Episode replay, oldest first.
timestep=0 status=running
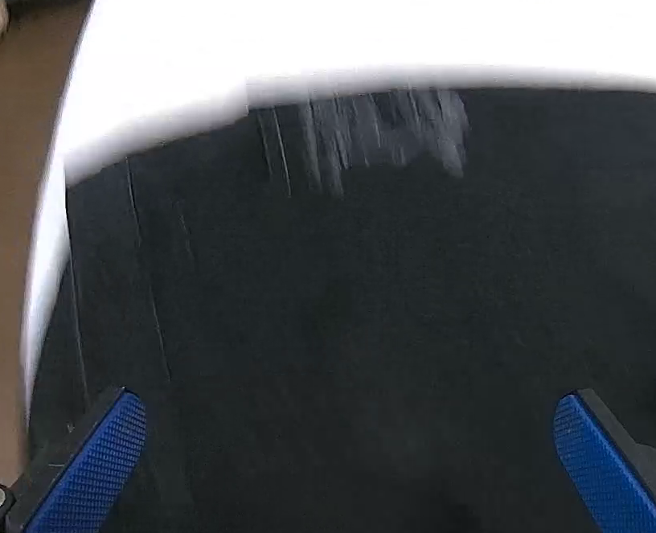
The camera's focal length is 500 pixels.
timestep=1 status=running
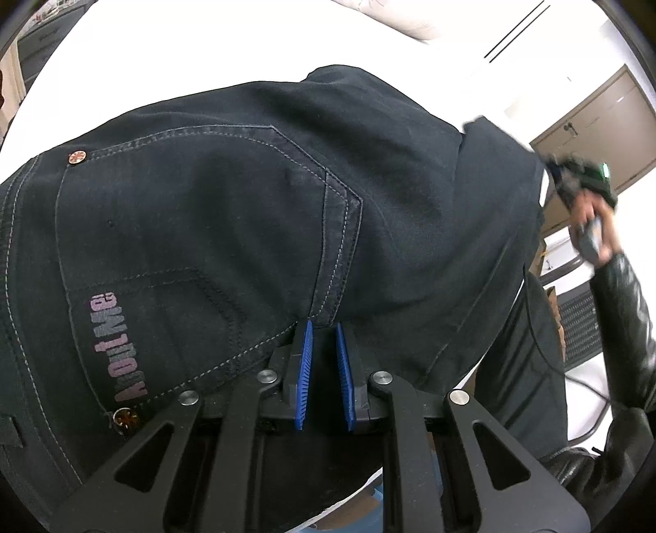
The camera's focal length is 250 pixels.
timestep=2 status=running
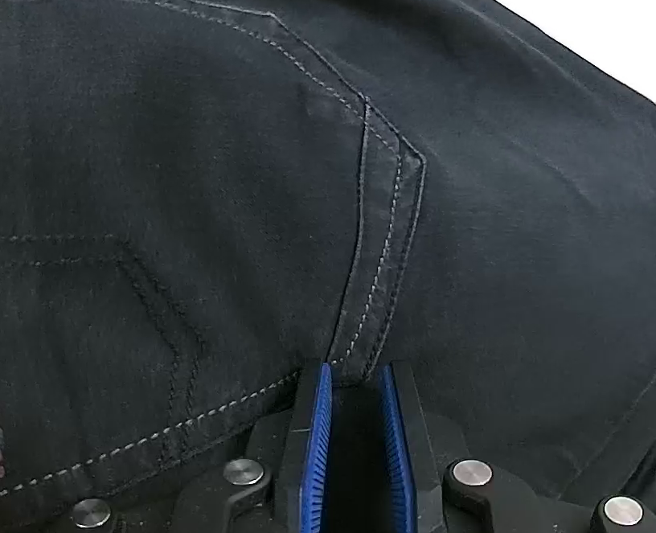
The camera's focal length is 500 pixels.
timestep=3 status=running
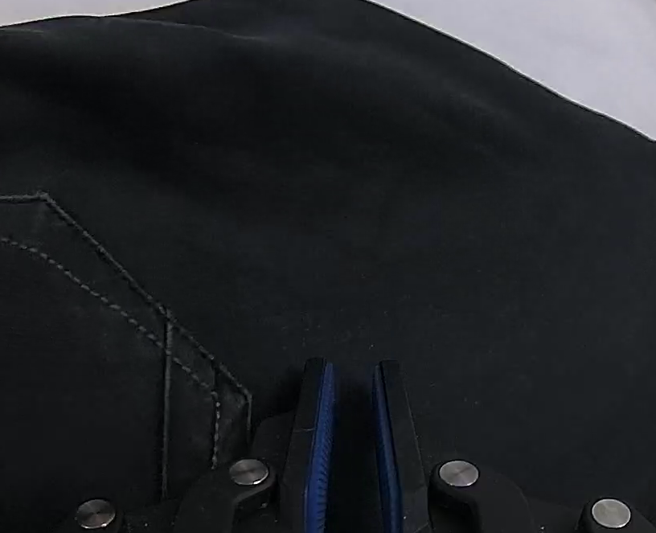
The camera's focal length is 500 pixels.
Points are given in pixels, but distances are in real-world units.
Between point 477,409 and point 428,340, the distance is 1.1 inches.
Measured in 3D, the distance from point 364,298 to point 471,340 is 1.6 inches.
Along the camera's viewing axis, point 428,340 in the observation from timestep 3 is 6.2 inches out.
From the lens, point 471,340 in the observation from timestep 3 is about 6.4 inches away.
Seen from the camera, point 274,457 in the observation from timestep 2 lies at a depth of 3.3 inches.
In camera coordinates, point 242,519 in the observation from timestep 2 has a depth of 2.8 inches.
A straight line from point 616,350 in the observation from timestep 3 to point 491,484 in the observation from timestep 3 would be 5.9 inches long.
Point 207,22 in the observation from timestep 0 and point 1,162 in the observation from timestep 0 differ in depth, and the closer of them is point 207,22 in the observation from timestep 0.
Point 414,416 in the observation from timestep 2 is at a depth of 3.7 inches.
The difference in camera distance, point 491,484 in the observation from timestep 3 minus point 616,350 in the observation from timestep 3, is -4.5 inches.
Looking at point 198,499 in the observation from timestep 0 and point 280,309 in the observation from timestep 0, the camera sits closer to point 198,499 in the observation from timestep 0.
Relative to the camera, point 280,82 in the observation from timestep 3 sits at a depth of 6.1 inches.
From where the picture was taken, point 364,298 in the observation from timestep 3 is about 6.0 inches away.
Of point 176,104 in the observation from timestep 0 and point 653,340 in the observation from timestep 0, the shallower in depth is point 653,340 in the observation from timestep 0.
